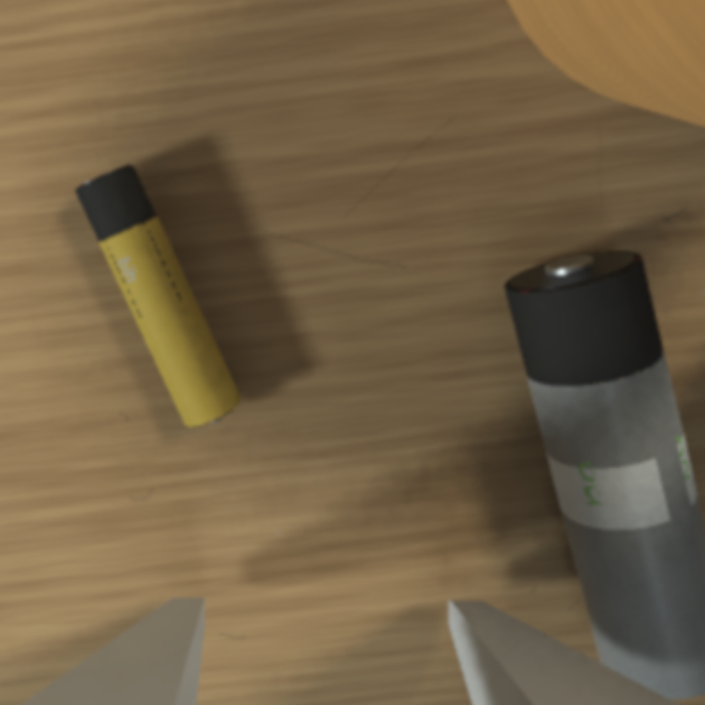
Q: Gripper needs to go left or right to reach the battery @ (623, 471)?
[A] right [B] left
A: A
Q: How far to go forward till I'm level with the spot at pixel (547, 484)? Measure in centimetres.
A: 0.7 cm
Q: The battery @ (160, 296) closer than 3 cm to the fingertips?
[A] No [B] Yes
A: A
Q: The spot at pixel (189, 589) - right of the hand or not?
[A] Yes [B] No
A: B
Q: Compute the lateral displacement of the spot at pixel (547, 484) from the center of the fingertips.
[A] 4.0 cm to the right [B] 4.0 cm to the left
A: A
